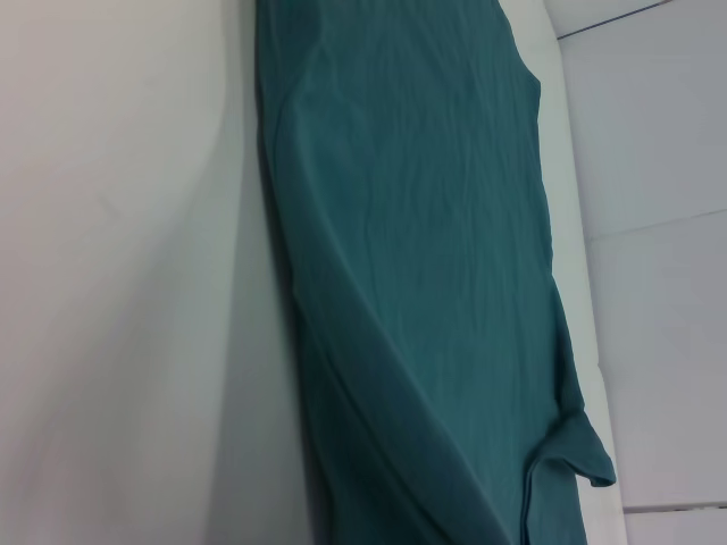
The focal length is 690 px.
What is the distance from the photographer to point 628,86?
107.7 centimetres

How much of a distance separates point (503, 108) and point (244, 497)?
0.53 meters

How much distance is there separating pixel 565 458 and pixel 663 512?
354 mm

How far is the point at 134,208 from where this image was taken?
199 mm

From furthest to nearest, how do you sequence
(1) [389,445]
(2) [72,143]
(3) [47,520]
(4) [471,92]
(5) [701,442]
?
(5) [701,442], (4) [471,92], (1) [389,445], (2) [72,143], (3) [47,520]

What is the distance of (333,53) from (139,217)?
0.573 ft

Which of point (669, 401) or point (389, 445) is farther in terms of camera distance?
point (669, 401)

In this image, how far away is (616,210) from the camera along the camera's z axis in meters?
1.00

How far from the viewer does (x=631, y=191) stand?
1.00 meters

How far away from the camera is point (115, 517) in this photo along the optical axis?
17.2 centimetres

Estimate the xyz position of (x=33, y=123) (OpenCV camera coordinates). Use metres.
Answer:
(-0.080, -0.038, 0.173)

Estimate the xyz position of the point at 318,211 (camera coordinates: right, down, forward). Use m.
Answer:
(-0.015, -0.026, 0.271)

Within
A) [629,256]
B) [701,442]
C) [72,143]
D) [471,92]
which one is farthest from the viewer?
[629,256]

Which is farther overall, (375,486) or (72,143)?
(375,486)

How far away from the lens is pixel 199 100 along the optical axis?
0.24 meters

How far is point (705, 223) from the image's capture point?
92.7cm

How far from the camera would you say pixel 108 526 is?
169 mm

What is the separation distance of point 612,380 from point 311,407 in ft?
2.44

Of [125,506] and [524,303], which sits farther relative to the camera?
[524,303]

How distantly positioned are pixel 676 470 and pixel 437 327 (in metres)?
0.58

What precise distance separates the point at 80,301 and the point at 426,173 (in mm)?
287

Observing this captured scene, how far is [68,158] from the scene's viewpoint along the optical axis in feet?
0.59

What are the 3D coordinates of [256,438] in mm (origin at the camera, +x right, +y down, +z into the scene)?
(-33, 53, 228)
